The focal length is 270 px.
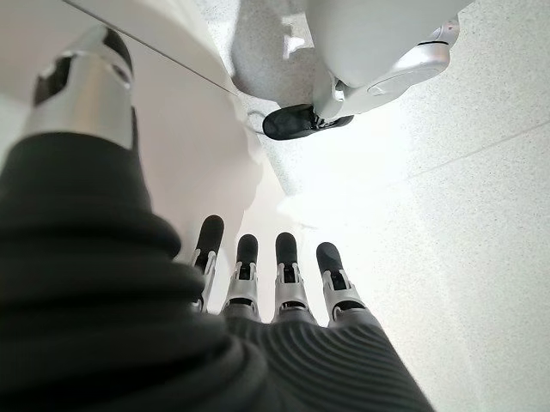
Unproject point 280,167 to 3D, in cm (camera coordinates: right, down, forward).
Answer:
(5.3, -5.1, 58.8)

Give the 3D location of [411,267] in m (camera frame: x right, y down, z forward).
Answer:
(0.345, 0.170, 0.612)

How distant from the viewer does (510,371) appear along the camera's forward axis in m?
0.623

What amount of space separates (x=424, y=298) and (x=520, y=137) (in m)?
0.383

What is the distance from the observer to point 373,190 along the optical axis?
58.4 centimetres

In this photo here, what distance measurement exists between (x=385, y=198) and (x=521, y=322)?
0.422 m

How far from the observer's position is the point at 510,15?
0.510 metres

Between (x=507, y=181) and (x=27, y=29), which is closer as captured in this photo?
(x=27, y=29)

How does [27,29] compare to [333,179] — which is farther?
[333,179]

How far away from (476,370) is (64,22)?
2.946 feet

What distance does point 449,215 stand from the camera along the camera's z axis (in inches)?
23.07

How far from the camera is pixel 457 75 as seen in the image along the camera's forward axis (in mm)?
533

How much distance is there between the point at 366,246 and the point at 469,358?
1.131ft

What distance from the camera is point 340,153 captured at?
573 millimetres

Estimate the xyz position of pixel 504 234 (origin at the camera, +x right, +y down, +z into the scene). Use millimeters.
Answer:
(528, 93, 589)

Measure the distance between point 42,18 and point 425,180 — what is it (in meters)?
0.642

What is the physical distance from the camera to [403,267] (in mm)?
613

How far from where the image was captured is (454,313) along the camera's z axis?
622 millimetres

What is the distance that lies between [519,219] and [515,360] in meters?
0.333

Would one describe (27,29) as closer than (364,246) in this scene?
Yes

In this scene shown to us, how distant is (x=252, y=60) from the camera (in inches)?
19.05
